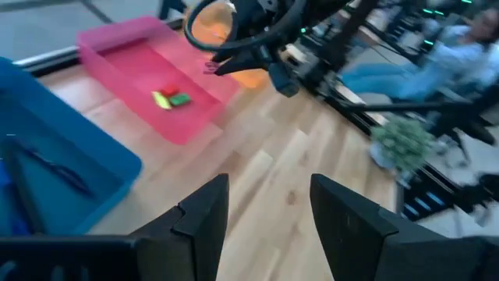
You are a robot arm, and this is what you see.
Side of the blue bin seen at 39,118 with respect to the end effector: left or right?
Answer: The blue bin is positioned to the gripper's left.
Along the direction of approach, how far does the blue bin lie ahead of the tips? Report lengths in mm.
Answer: The forward offset of the blue bin from the gripper's fingertips along the tool axis is 270mm.
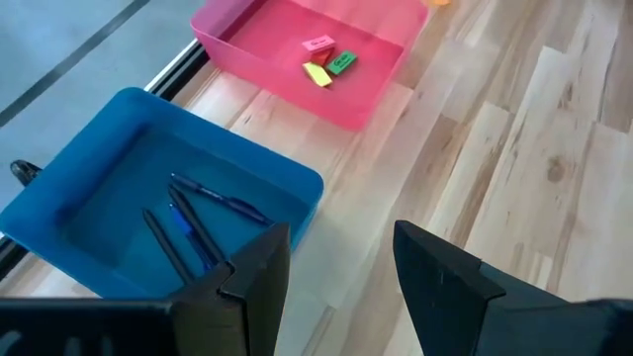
Side of the blue bin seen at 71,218 with respect to the end effector: left or right?
Answer: The blue bin is positioned to the gripper's left.
Along the direction of approach, how far does the grey pen seen at 235,204 lie ahead of the tips? Report lengths in mm.
Answer: The forward offset of the grey pen seen at 235,204 from the gripper's fingertips along the tool axis is 237mm.
